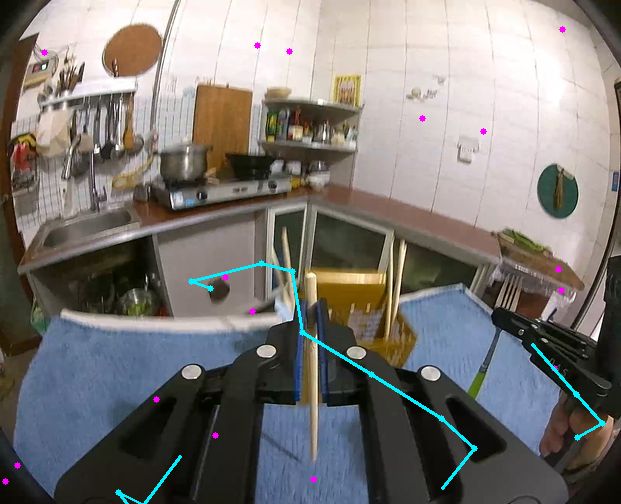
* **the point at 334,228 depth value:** 54.0 inches
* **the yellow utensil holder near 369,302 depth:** 11.8 inches
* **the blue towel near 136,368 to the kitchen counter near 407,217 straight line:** 51.4 inches
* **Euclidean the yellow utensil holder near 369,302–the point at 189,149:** 40.1 inches
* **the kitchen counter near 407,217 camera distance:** 48.5 inches
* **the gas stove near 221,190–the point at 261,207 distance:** 8.6 inches
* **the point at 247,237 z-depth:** 48.9 inches
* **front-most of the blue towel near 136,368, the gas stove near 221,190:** the blue towel
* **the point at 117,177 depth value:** 36.5 inches
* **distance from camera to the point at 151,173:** 44.0 inches
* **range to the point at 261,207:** 45.0 inches
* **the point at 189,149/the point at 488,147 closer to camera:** the point at 189,149
